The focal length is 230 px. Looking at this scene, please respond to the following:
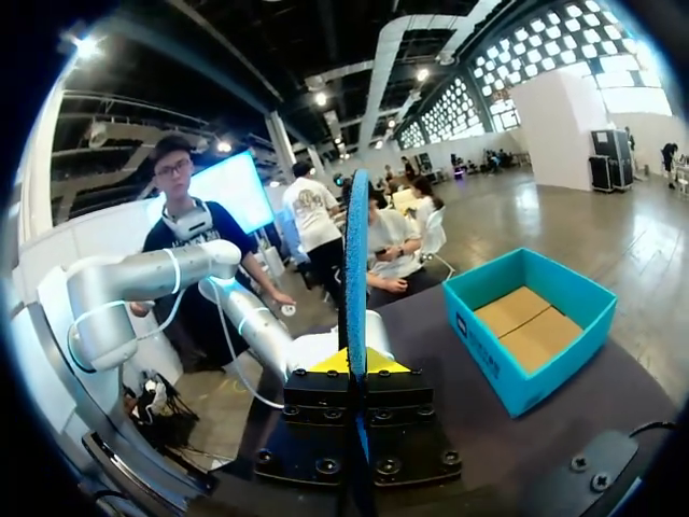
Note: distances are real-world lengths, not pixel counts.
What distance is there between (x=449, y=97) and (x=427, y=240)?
6632mm

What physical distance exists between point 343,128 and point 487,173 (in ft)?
16.177

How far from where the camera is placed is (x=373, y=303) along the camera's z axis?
131.7cm

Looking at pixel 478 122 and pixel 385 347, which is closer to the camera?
pixel 385 347

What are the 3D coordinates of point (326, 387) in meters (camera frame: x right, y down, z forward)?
(-0.013, 0.046, 0.076)

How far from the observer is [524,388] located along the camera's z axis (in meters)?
0.240

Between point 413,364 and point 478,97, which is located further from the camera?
point 478,97

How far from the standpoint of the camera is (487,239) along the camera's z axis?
2833 mm

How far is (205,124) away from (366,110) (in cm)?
503.1

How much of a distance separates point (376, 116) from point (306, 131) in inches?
92.93

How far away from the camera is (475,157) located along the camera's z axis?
6004 mm

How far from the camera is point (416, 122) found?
649.3cm

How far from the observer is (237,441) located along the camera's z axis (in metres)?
1.135

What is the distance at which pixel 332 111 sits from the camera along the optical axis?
6.094m

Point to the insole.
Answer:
(357,247)

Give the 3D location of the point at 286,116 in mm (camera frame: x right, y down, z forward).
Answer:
(-2267, -4587, 5686)

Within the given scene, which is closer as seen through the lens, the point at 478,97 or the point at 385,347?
the point at 385,347

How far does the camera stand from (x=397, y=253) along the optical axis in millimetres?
1403
